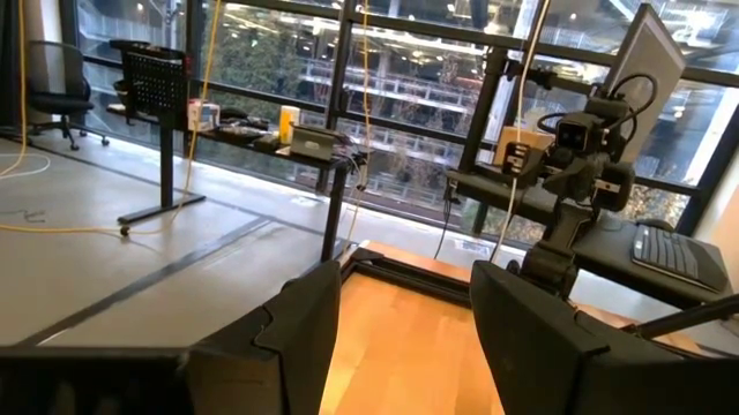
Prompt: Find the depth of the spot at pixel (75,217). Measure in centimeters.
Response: Around 239 centimetres.

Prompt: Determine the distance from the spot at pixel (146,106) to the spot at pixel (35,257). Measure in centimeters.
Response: Around 98 centimetres.

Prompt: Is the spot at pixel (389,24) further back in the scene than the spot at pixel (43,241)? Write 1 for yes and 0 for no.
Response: 1

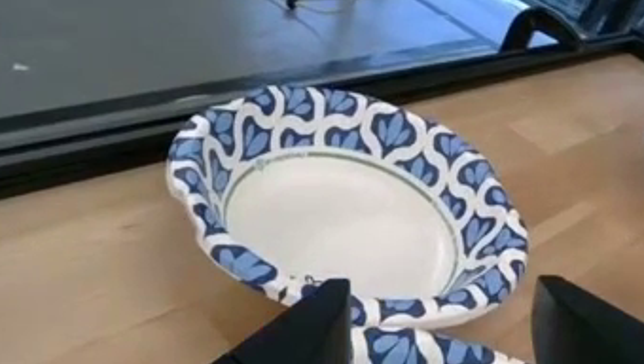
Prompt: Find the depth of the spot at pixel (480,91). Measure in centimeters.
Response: Around 54 centimetres.

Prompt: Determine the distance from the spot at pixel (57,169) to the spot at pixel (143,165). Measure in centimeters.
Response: Around 5 centimetres.

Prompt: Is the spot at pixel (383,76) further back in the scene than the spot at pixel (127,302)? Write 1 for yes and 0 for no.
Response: 1

